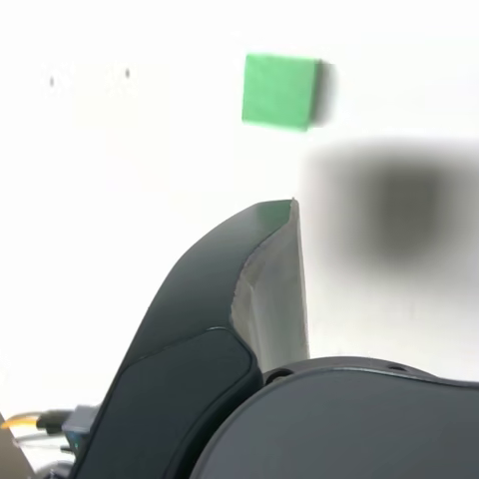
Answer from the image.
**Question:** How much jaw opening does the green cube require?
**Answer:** About 4.0cm

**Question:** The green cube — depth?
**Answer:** About 22.0cm

